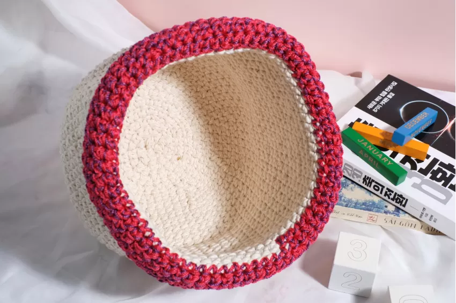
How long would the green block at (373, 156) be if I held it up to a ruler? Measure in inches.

3.7

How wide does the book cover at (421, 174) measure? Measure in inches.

5.4

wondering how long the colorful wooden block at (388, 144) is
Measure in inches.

3.8

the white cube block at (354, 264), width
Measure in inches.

1.9

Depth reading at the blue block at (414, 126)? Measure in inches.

31.7

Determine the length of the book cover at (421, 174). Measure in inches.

8.3

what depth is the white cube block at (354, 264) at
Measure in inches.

27.9

